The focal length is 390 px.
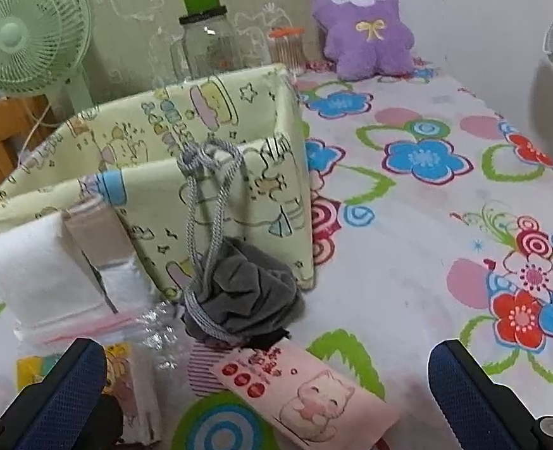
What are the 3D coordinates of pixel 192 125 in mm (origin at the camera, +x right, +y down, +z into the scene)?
(-71, -84, 315)

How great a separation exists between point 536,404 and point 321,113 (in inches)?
15.04

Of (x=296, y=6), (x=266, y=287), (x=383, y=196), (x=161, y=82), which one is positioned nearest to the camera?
(x=266, y=287)

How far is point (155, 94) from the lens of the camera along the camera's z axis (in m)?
0.303

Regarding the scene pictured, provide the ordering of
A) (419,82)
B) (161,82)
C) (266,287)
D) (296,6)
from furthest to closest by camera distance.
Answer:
(161,82) → (296,6) → (419,82) → (266,287)

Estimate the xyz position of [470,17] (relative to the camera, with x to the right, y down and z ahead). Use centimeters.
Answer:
(36.8, -39.2, 59.5)

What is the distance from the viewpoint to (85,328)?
0.199 metres

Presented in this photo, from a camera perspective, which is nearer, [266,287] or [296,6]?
[266,287]

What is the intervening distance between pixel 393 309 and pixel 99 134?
28.2 cm

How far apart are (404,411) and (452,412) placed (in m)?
0.076

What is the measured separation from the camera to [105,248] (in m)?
0.188

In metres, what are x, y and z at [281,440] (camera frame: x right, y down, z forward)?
(0.003, 0.098, 0.159)

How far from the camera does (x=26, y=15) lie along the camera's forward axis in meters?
0.379

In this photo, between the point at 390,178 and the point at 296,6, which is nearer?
the point at 390,178

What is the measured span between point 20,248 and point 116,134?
0.554 feet

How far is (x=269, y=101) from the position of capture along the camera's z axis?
0.304 m

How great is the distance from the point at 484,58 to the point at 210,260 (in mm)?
730

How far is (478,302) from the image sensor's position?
0.196 m

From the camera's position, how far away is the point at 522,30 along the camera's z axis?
598mm

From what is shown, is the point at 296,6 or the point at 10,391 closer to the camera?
the point at 10,391

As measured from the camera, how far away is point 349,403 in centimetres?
15.8

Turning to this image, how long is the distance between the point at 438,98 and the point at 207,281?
1.288 feet

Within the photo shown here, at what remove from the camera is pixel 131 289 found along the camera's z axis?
19.9 centimetres
